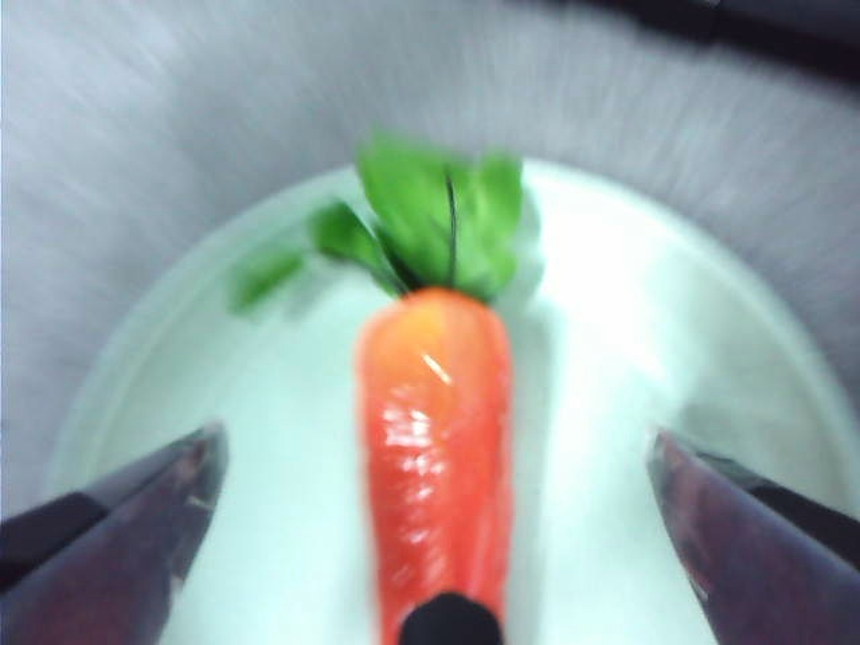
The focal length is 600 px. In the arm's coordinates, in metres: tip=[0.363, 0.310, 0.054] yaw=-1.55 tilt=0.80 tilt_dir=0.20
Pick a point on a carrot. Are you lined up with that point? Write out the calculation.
Carrot: pixel (437, 430)
Going straight down, the gripper lands at: (440, 438)
Offset right in the picture ≈ -0.001 m
Offset up in the picture ≈ 0.002 m
Picture right, in the arm's axes = (cos(yaw), sin(yaw)) = (cos(-1.55), sin(-1.55)) = (0.021, -1.000)
Picture up, in the arm's axes = (-sin(yaw), cos(yaw)) = (1.000, 0.021)
Move = offset right × picture right + offset up × picture up = -0.001 × (0.021, -1.000) + 0.002 × (1.000, 0.021) = (0.002, 0.001) m
New position = tip + move = (0.363, 0.310) + (0.002, 0.001) = (0.365, 0.311) m
Length of the move = √(0.002² + 0.001²) = 0.002 m
Lined up (within 0.02 m)? 0.002 < 0.02, so yes
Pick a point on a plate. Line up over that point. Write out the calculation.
Plate: pixel (645, 378)
Going straight down, the gripper lands at: (440, 438)
Offset right in the picture ≈ 0.052 m
Offset up in the picture ≈ 0.024 m
Picture right, in the arm's axes = (cos(yaw), sin(yaw)) = (cos(-1.55), sin(-1.55)) = (0.021, -1.000)
Picture up, in the arm's axes = (-sin(yaw), cos(yaw)) = (1.000, 0.021)
Move = offset right × picture right + offset up × picture up = 0.052 × (0.021, -1.000) + 0.024 × (1.000, 0.021) = (0.025, -0.051) m
New position = tip + move = (0.363, 0.310) + (0.025, -0.051) = (0.388, 0.259) m
Length of the move = √(0.025² + (-0.051)²) = 0.057 m
Lined up before the move (within 0.02 m)? 0.057 ≥ 0.02, so no
